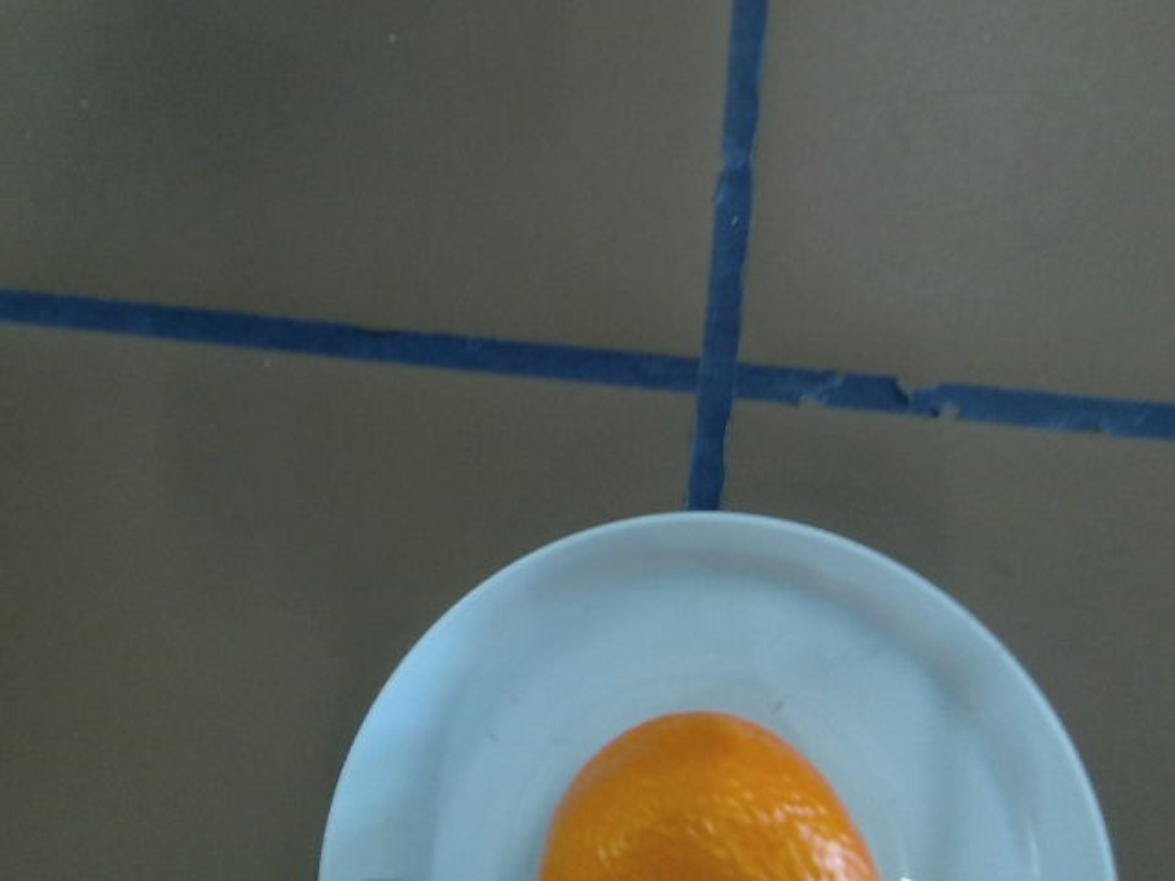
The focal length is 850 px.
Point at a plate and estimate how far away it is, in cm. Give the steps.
Pixel: (551, 661)
Endpoints: (377, 697), (1043, 697)
Size in the image = 1043 - 377 = 666 px
Physical size ≈ 16.0 cm
Depth = focal length · physical size / size in the image = 850 · 16.0 / 666 = 20.4 cm
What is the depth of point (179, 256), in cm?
24.6
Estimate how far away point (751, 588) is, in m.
0.215
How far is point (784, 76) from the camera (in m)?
0.236
